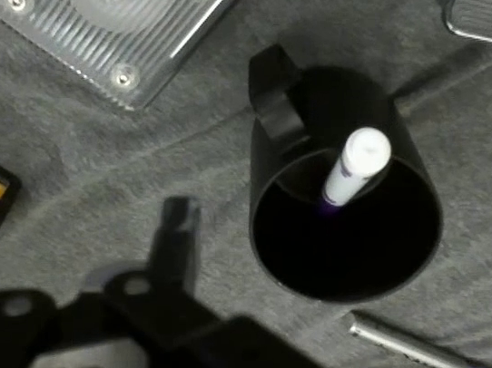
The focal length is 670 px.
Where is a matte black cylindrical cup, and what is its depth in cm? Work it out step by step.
Location: (349, 100)
Edge pixels: (344, 67), (346, 304)
Apparent size = √((346 − 344)² + (304 − 67)²) = 237 px
True size ≈ 12.8 cm
Distance = focal length × true size / apparent size = 670 × 12.8 / 237 = 36.2 cm
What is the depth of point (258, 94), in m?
0.29
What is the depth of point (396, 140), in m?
0.31
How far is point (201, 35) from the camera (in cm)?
28.0
